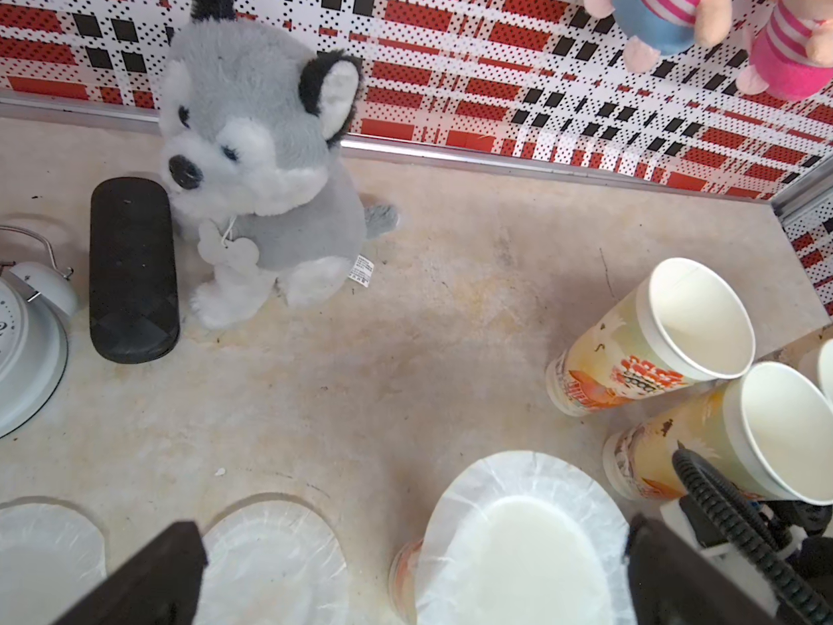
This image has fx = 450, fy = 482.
Ignoring sideways offset, the grey plush dog at pixel (252,159) is ahead of the fingertips along the gripper's pointing direction by 8 inches.
The horizontal and vertical correction to target the grey plush dog at pixel (252,159) is 4 inches left and 1 inch up.
